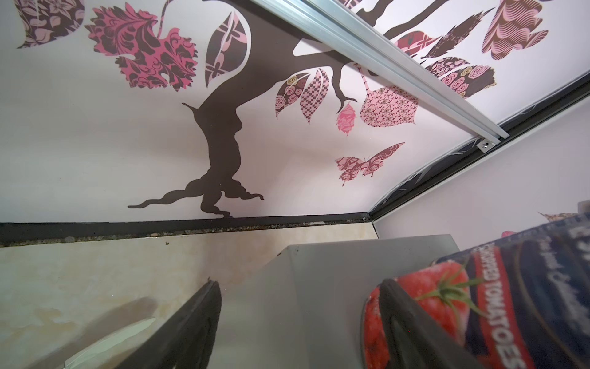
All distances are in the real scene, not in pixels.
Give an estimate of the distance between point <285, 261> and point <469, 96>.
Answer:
~0.481 m
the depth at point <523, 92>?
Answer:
~0.433 m
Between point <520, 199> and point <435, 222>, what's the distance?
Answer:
~0.199 m
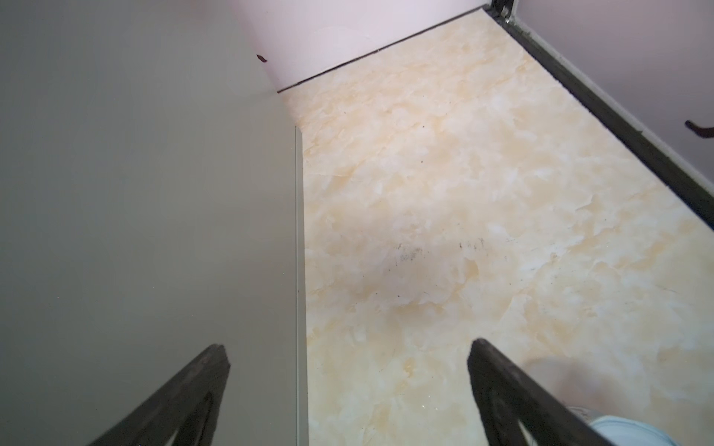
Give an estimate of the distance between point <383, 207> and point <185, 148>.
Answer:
~0.229 m
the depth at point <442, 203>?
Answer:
~0.312 m
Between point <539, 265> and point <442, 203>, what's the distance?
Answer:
~0.113 m
